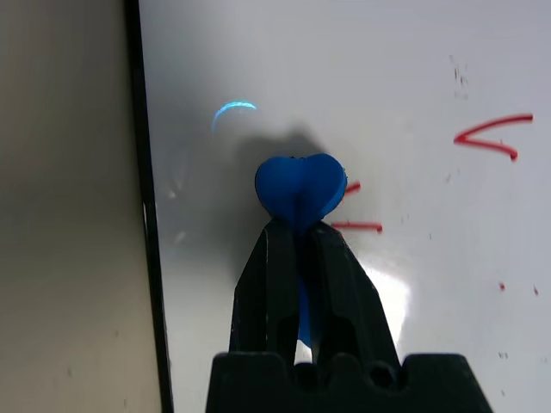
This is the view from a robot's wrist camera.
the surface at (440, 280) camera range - 14.5 cm
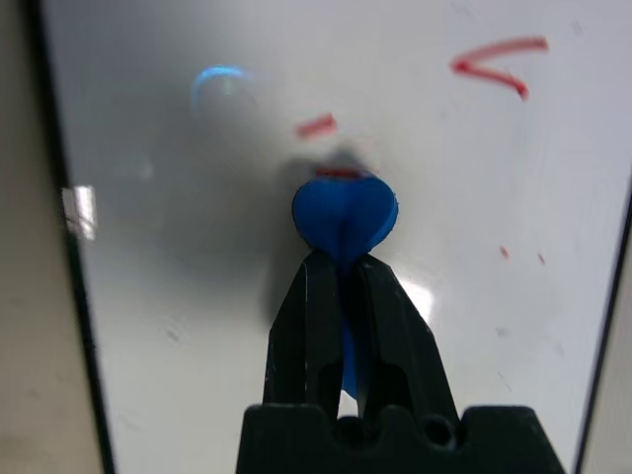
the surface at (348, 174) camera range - 13.3 cm
